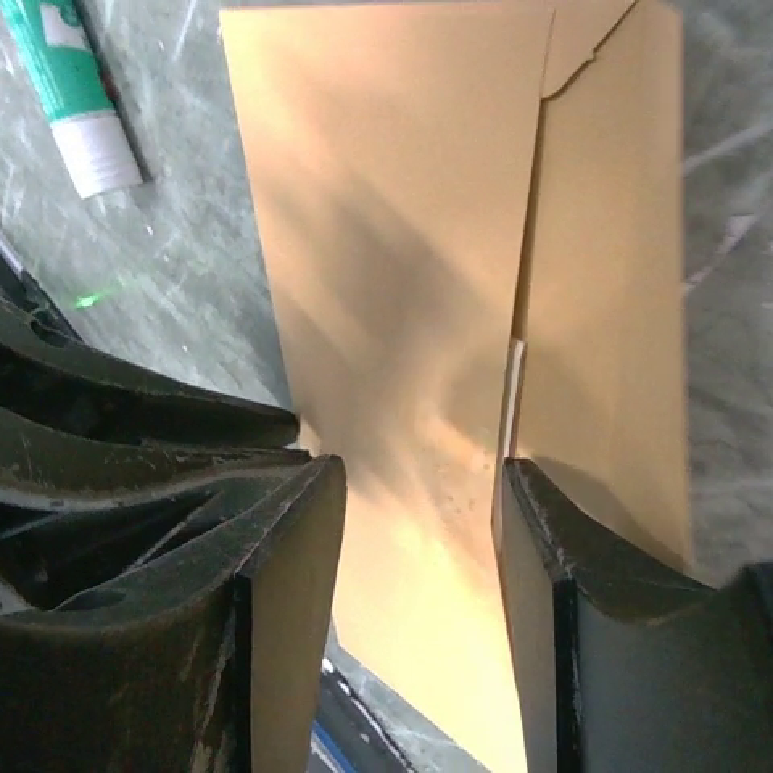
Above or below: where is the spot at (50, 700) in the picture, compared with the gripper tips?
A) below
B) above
A
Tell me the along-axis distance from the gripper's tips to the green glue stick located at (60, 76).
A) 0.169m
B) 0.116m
B
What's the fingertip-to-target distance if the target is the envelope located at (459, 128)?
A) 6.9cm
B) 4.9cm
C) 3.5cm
A
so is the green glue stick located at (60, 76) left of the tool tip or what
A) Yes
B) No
A
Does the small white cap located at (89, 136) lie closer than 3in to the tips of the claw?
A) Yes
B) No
B
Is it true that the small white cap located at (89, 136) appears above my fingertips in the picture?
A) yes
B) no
A
